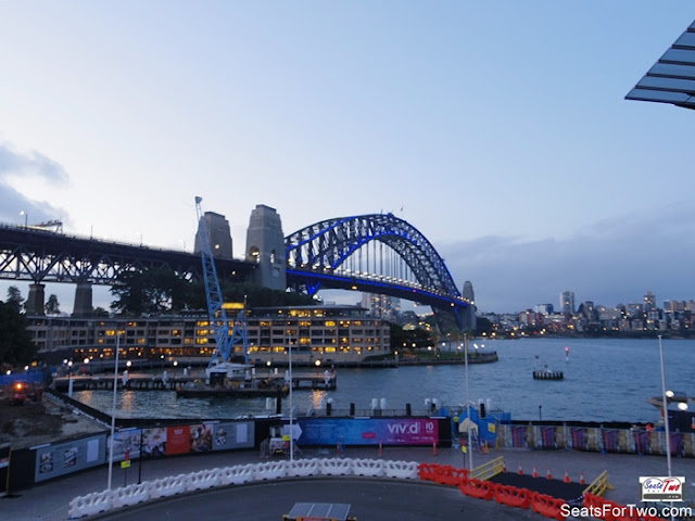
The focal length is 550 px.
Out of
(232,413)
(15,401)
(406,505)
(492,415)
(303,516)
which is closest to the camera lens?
(303,516)

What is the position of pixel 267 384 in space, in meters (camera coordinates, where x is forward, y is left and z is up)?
(65.12, 9.47, -14.76)

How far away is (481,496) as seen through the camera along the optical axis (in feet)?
58.6

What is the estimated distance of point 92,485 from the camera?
20.2 meters

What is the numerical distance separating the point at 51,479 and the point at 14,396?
23773 millimetres

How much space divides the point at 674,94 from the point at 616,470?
546 inches

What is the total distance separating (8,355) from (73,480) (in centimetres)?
3953

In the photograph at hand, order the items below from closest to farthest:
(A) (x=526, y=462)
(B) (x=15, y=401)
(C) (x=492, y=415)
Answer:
(A) (x=526, y=462) < (C) (x=492, y=415) < (B) (x=15, y=401)

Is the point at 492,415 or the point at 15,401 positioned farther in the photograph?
the point at 15,401

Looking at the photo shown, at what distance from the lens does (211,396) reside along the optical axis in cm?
6312

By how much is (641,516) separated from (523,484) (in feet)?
14.0

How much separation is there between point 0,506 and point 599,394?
6413cm

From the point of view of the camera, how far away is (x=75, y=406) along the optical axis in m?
36.6

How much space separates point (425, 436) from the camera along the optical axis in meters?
25.4

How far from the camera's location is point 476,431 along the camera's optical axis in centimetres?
2547

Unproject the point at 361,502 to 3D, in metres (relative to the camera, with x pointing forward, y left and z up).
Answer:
(17.58, -0.43, -7.74)

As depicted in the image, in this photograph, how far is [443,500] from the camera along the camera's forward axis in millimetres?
17672

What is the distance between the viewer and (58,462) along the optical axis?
68.9 ft

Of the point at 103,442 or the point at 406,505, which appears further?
the point at 103,442

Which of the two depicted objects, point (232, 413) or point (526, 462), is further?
point (232, 413)

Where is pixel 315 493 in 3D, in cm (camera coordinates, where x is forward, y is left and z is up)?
(1867, 109, -793)

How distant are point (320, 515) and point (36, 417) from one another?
26875mm

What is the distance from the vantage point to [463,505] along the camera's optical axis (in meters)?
17.2
